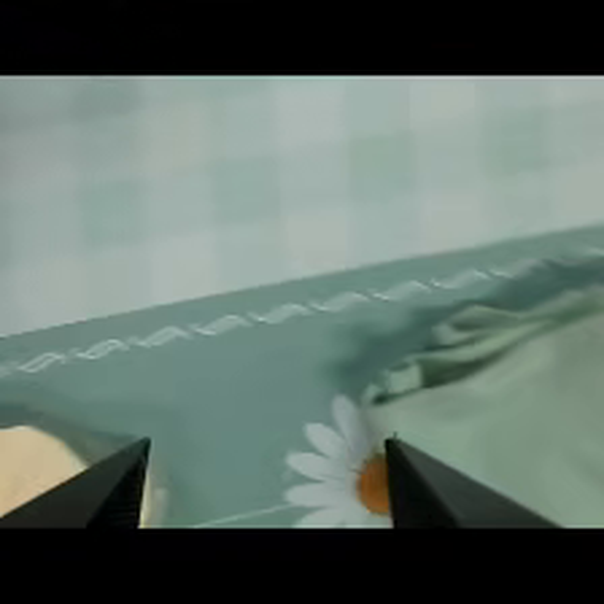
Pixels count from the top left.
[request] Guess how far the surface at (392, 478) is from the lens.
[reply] Depth: 188 mm.
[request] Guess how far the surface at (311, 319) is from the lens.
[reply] Depth: 381 mm.
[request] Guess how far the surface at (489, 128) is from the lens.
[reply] Depth: 384 mm.
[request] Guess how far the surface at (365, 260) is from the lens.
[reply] Depth: 383 mm.
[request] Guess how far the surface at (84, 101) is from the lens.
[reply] Depth: 388 mm.
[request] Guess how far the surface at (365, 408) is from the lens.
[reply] Depth: 374 mm.
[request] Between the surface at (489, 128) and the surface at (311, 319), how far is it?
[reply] Straight line: 162 mm.
